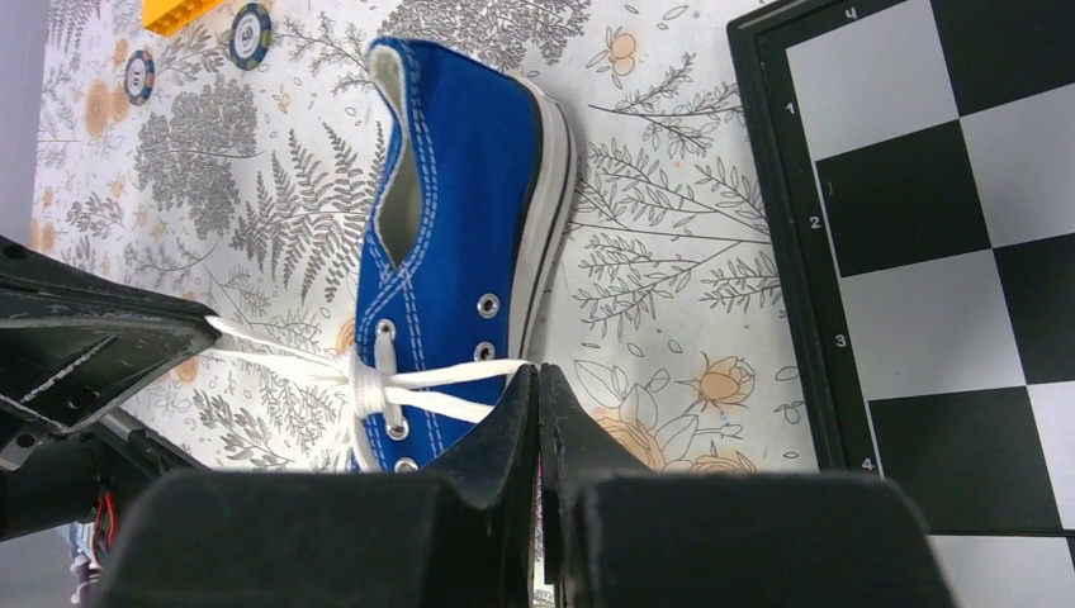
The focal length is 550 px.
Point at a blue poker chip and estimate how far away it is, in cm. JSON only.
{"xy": [140, 79], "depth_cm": 40.4}
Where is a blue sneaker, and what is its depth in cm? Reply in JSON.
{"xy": [468, 215], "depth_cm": 18.8}
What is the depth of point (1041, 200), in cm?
13.4
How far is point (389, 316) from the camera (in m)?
0.191
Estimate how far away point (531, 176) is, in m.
0.201
